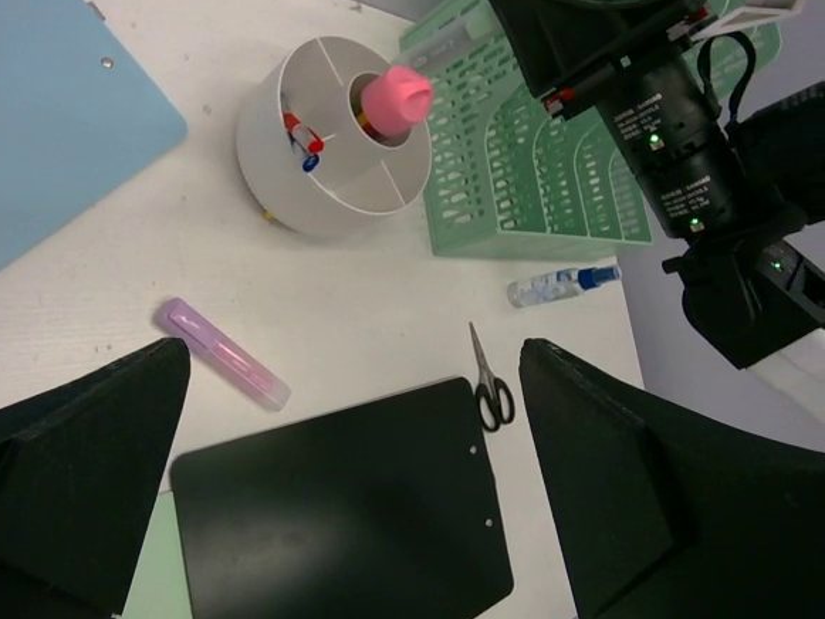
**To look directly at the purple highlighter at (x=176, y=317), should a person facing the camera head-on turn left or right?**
right

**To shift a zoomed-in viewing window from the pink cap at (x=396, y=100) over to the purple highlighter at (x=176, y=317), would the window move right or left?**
left

